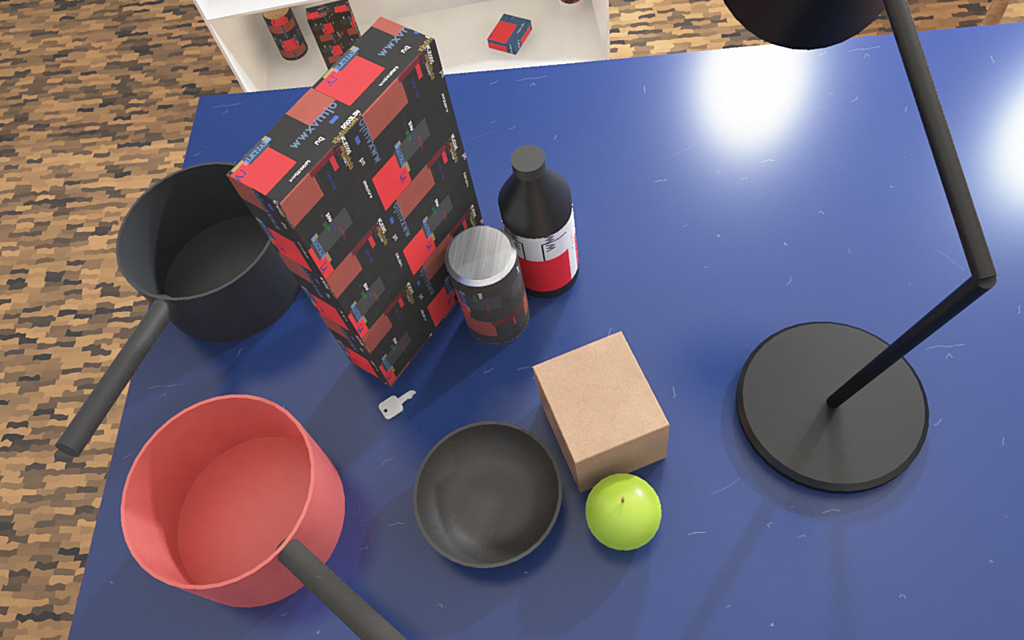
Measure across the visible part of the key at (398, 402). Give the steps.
True size ≈ 3.8 cm
Opposite edges: (383, 413), (415, 392)
Size in the image = √((415 − 383)² + (413 − 392)²) = 38 px
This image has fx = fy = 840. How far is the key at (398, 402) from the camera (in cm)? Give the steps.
Depth = focal length × true size ÷ size in the image = 840 × 3.8 ÷ 38 = 84.0 cm
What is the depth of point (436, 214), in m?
0.77
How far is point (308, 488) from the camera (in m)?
0.80
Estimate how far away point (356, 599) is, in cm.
64.5
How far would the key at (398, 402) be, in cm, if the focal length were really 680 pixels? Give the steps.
Depth = focal length × true size ÷ size in the image = 680 × 3.8 ÷ 38 = 68.0 cm
